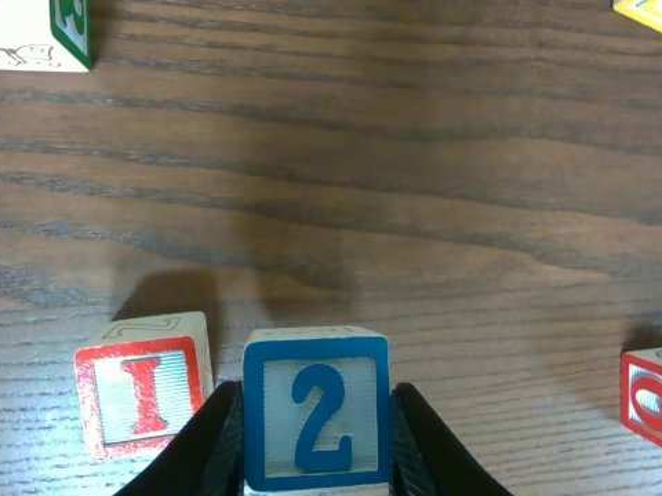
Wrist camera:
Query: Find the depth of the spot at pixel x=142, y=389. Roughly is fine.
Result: 11 cm
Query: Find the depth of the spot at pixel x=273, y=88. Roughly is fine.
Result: 14 cm
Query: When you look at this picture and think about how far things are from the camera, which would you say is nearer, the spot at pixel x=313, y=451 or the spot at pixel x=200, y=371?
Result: the spot at pixel x=313, y=451
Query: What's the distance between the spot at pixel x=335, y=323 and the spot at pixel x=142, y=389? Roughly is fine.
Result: 6 cm
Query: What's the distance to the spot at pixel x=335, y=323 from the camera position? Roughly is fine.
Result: 15 cm
